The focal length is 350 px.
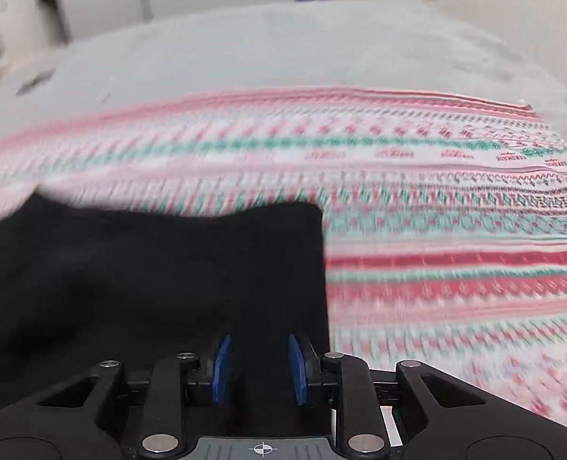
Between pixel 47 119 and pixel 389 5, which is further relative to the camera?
pixel 389 5

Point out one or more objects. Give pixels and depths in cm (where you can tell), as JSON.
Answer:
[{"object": "blanket", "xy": [475, 260], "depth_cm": 25.4}, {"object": "pants", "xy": [122, 284]}]

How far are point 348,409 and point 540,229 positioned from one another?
0.31m

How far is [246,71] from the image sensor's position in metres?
0.55

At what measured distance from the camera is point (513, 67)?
1.879 ft

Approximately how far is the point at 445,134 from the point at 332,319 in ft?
0.92

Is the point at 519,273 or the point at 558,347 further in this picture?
the point at 519,273

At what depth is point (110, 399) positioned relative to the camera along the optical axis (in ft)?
0.22

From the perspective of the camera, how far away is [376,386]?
8.5 centimetres

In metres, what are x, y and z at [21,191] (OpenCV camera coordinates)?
(-0.344, -0.058, 0.378)

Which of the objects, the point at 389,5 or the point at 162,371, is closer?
the point at 162,371

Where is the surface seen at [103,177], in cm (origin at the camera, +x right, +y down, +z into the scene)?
(-20.5, -6.4, 37.2)

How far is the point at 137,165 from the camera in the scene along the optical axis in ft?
1.24

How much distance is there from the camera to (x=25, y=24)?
53.11 inches

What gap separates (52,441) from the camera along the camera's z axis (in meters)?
0.05

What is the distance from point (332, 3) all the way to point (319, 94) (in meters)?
0.77

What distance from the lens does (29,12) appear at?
4.439ft

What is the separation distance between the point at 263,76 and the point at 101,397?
21.26 inches
